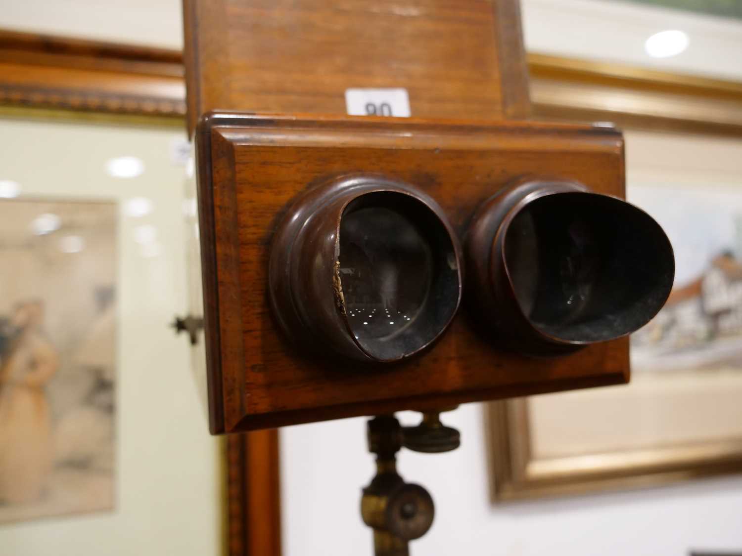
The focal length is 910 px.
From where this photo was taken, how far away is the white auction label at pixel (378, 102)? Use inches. 16.0 in.
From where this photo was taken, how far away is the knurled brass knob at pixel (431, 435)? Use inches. 15.8 in.
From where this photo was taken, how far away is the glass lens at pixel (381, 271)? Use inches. 13.4 in.
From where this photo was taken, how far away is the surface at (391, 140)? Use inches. 14.0 in.
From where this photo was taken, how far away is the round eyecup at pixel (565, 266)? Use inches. 14.7 in.
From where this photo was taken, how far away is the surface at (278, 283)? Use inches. 12.9 in.
